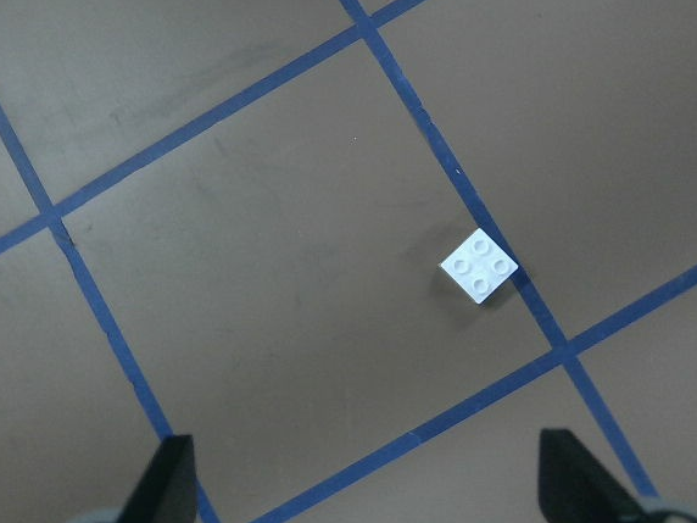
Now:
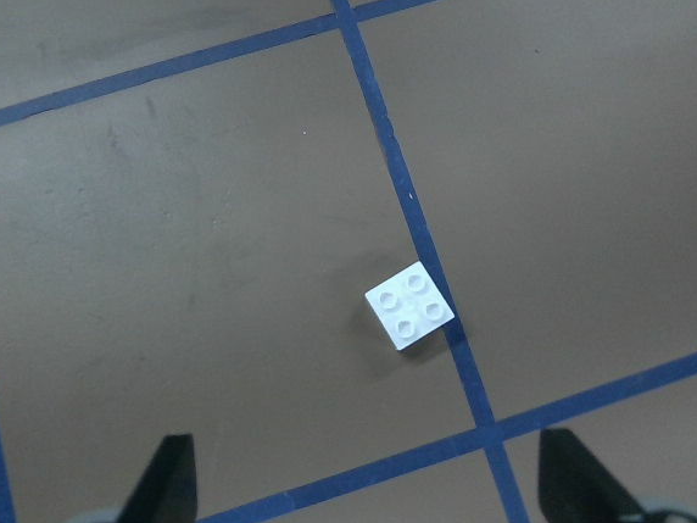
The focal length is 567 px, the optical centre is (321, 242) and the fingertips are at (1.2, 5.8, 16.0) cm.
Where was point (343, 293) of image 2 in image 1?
[419, 266]
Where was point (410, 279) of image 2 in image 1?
[475, 245]
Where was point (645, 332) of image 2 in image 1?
[679, 240]
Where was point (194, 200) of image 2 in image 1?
[277, 217]
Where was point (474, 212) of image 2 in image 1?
[515, 173]
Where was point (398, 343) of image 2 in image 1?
[477, 298]
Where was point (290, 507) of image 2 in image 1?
[417, 442]
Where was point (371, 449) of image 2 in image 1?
[471, 384]
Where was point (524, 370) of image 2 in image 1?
[583, 294]
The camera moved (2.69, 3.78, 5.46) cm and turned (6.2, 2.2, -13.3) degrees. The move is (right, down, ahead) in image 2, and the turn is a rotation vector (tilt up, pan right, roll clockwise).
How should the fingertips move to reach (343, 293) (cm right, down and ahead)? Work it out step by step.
In image 1: (419, 266)
Lens distortion: small
With the camera's turn undone = (419, 266) rotated by (-6.2, -2.2, 13.3) degrees = (383, 347)
Parallax in y = 347 - 293 = 54 px
Pixels from centre = 347 - 242 = 105 px
Depth = (focal length * move down - pixels from centre * move ahead) / parallax = (567 * 3.78 - 105 * 5.46) / 54 = (2143.26 - 573.3) / 54 = 1569.96 / 54 = 29.1 cm
Right of the camera = (x - centre x) * depth / focal length = (343 - 321) * 29.1 / 567 = 1.1 cm
Down from the camera = (y - centre y) * depth / focal length = (293 - 242) * 29.1 / 567 = 2.6 cm
Offset = (right, down, depth) - fingertips = (1.1, 2.6, 29.1) - (1.2, 5.8, 16.0) = (-0.1, -3.2, 13.1) cm
Would closing now pinch that exact spot? no
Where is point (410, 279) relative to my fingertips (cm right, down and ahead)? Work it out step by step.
In image 1: (475, 245)
Lens distortion: small
With the camera's turn undone = (475, 245) rotated by (-6.2, -2.2, 13.3) degrees = (441, 339)
Parallax in y = 339 - 279 = 60 px
Pixels from centre = 339 - 242 = 97 px
Depth = (focal length * move down - pixels from centre * move ahead) / parallax = (567 * 3.78 - 97 * 5.46) / 60 = (2143.26 - 529.62) / 60 = 1613.64 / 60 = 26.9 cm
Right of the camera = (x - centre x) * depth / focal length = (410 - 321) * 26.9 / 567 = 4.2 cm
Down from the camera = (y - centre y) * depth / focal length = (279 - 242) * 26.9 / 567 = 1.8 cm
Offset = (right, down, depth) - fingertips = (4.2, 1.8, 26.9) - (1.2, 5.8, 16.0) = (3.0, -4.0, 10.9) cm
Would closing now pinch that exact spot? no
